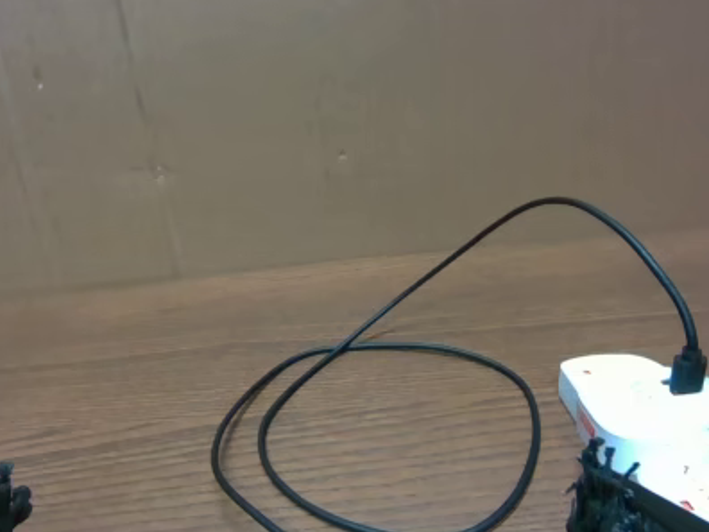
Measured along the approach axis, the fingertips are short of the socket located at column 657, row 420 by 153 millimeters.
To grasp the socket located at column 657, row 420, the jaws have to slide right.
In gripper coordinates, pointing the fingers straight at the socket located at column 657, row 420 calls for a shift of 172 millimeters to the right and 103 millimeters down.
